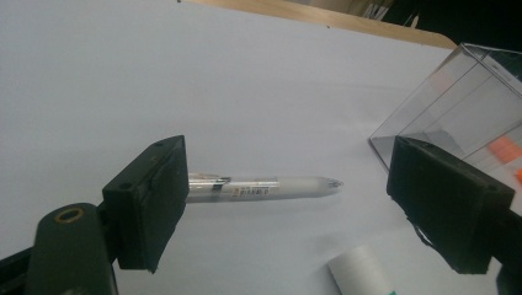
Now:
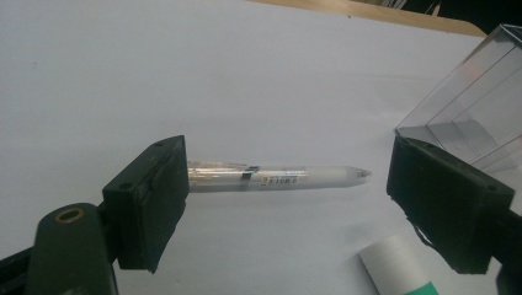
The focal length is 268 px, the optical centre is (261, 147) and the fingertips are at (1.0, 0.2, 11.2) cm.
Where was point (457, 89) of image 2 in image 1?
[428, 99]
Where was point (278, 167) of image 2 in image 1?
[250, 178]
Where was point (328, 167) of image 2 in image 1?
[300, 178]
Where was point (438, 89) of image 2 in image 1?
[409, 100]
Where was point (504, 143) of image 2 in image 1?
[471, 152]
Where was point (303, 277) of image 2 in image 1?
[271, 288]
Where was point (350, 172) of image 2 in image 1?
[321, 183]
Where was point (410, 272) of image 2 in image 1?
[375, 282]
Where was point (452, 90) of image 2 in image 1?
[423, 100]
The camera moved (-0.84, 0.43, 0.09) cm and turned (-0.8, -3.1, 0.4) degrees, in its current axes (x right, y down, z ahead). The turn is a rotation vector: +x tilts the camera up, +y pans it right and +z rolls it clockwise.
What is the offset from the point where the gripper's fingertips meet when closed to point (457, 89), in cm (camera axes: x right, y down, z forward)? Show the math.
Match in image 1: (428, 99)
Lens distortion: small, but there's too little parallax to triangulate reliably
Estimated depth ~ 18.7 cm
Right of the camera = (x - centre x) * depth / focal length = (457 - 261) * 18.7 / 268 = 13.7 cm
Down from the camera = (y - centre y) * depth / focal length = (89 - 147) * 18.7 / 268 = -4.0 cm
From the fingertips = (right, down, depth) - fingertips = (13.7, -4.0, 18.7) - (1.0, 0.2, 11.2) = (12.7, -4.2, 7.5) cm
Would closing now pinch that exact spot? no
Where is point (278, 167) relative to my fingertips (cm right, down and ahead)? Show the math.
Match in image 1: (250, 178)
Lens distortion: small, but there's too little parallax to triangulate reliably
Estimated depth ~ 17.2 cm
Right of the camera = (x - centre x) * depth / focal length = (278 - 261) * 17.2 / 268 = 1.1 cm
Down from the camera = (y - centre y) * depth / focal length = (167 - 147) * 17.2 / 268 = 1.3 cm
From the fingertips = (right, down, depth) - fingertips = (1.1, 1.3, 17.2) - (1.0, 0.2, 11.2) = (0.1, 1.1, 6.0) cm
Would closing now pinch that exact spot? no
